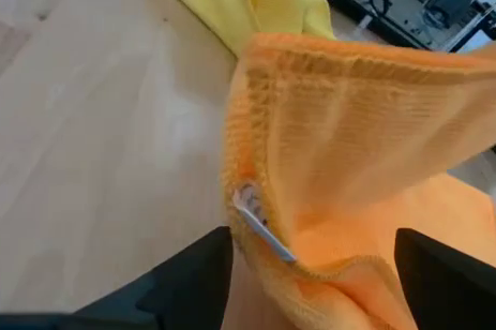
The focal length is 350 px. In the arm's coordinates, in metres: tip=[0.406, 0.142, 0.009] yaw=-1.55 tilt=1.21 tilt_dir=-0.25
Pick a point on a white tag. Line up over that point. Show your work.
White tag: pixel (245, 196)
Where the gripper would land: (281, 270)
Error right in the image ≈ -0.025 m
Error up in the image ≈ 0.009 m
Image right, in the arm's axes = (cos(yaw), sin(yaw)) = (cos(-1.55), sin(-1.55)) = (0.021, -1.000)
Image up, in the arm's axes = (-sin(yaw), cos(yaw)) = (1.000, 0.021)
Move = error right × image right + error up × image up = -0.025 × (0.021, -1.000) + 0.009 × (1.000, 0.021) = (0.008, 0.025) m
New position = tip + move = (0.406, 0.142) + (0.008, 0.025) = (0.414, 0.167) m
Length of the move = √(0.008² + 0.025²) = 0.026 m
Lined up before the move (within 0.02 m)? 0.026 ≥ 0.02, so no
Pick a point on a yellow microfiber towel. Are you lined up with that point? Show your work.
Yellow microfiber towel: pixel (236, 17)
Where the gripper would land: (281, 270)
Error right in the image ≈ -0.035 m
Error up in the image ≈ 0.161 m
Image right, in the arm's axes = (cos(yaw), sin(yaw)) = (cos(-1.55), sin(-1.55)) = (0.021, -1.000)
Image up, in the arm's axes = (-sin(yaw), cos(yaw)) = (1.000, 0.021)
Move = error right × image right + error up × image up = -0.035 × (0.021, -1.000) + 0.161 × (1.000, 0.021) = (0.160, 0.038) m
New position = tip + move = (0.406, 0.142) + (0.160, 0.038) = (0.566, 0.180) m
Length of the move = √(0.160² + 0.038²) = 0.164 m
Lined up (within 0.02 m)? 0.164 ≥ 0.02, so no
